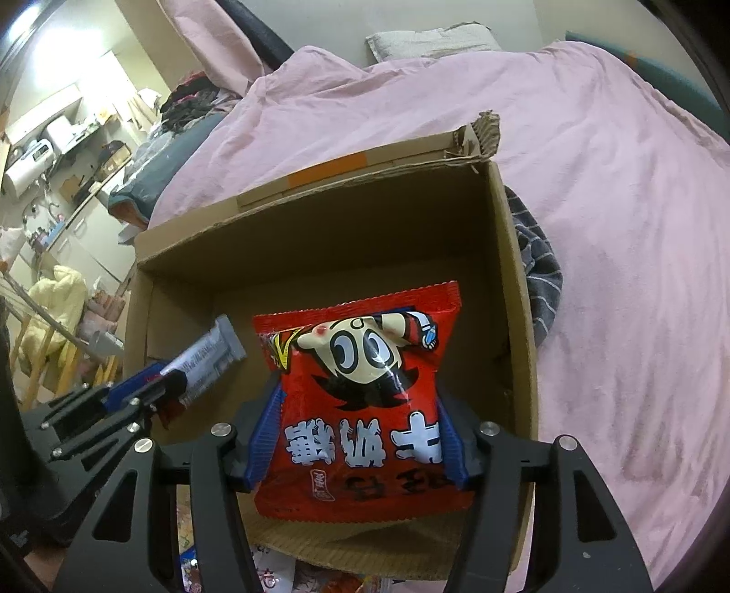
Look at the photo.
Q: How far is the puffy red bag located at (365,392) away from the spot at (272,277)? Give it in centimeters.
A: ~17.7 cm.
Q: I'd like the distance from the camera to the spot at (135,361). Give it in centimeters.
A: ~18.6 cm.
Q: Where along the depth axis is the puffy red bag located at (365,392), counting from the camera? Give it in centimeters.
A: ~9.3 cm.
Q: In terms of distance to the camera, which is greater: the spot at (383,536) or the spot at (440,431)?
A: The spot at (383,536).
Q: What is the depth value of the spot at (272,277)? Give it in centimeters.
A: ~24.3 cm.
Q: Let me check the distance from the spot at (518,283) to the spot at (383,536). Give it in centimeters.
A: ~18.1 cm.
